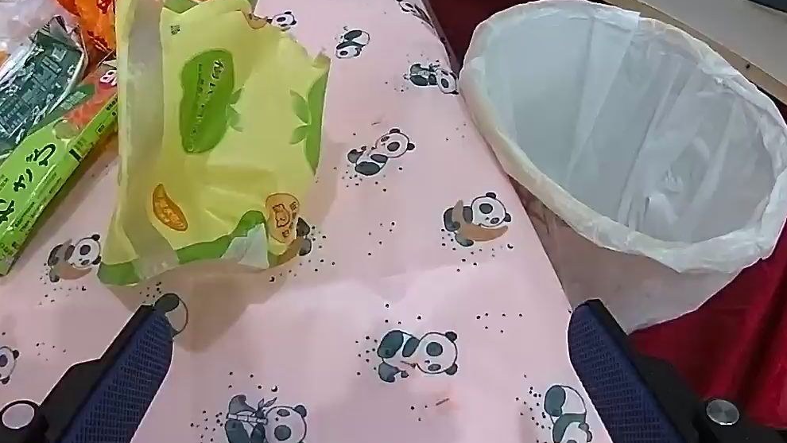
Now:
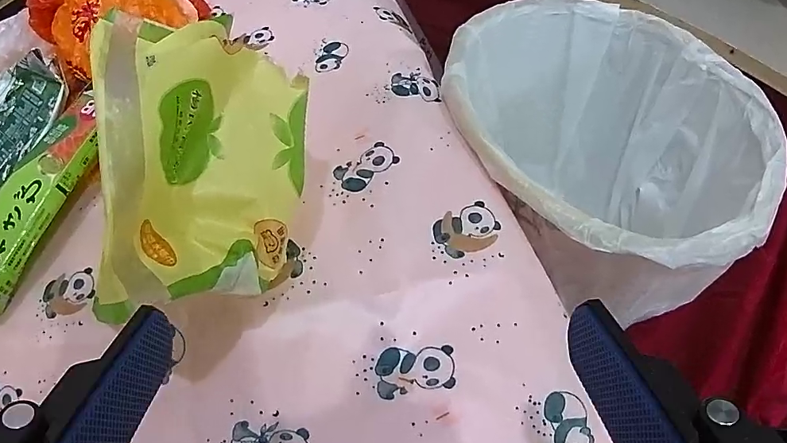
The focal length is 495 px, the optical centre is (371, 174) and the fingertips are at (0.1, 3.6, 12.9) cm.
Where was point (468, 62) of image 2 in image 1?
[488, 58]
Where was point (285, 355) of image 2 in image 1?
[289, 331]
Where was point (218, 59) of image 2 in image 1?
[242, 32]
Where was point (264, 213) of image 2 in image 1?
[277, 187]
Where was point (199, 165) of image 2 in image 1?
[216, 135]
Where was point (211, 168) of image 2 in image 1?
[228, 139]
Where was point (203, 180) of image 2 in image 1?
[219, 150]
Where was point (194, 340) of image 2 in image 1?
[198, 310]
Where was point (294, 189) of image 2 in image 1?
[309, 167]
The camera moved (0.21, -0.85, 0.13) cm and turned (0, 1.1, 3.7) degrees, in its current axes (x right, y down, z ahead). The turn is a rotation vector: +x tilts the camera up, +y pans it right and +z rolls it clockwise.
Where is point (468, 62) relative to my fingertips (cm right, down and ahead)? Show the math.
Match in image 1: (488, 58)
Lens distortion: too large to triangulate
Depth ≈ 32.6 cm
Right of the camera ≈ 6.6 cm
Down from the camera ≈ -7.6 cm
Offset = (right, down, depth) - fingertips = (6.6, -7.6, 32.6) - (0.1, 3.6, 12.9) = (6.5, -11.2, 19.7) cm
Between the fingers? no
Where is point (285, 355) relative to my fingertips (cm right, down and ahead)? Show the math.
Match in image 1: (289, 331)
Lens distortion: too large to triangulate
Depth ≈ 20.8 cm
Right of the camera ≈ -3.8 cm
Down from the camera ≈ 8.1 cm
Offset = (right, down, depth) - fingertips = (-3.8, 8.1, 20.8) - (0.1, 3.6, 12.9) = (-3.9, 4.5, 7.9) cm
Between the fingers? no
